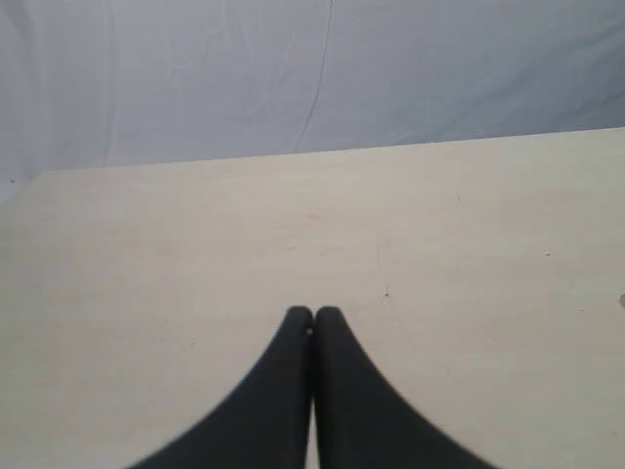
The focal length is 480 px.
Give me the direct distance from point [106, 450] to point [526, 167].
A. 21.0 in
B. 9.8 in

A

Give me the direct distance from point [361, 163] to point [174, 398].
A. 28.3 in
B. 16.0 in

B

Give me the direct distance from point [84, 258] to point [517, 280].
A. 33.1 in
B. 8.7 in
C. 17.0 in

C

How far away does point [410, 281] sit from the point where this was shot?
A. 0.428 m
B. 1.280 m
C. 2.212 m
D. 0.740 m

A

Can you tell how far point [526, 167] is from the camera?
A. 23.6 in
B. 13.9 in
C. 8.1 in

A

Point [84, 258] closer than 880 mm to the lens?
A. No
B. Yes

B

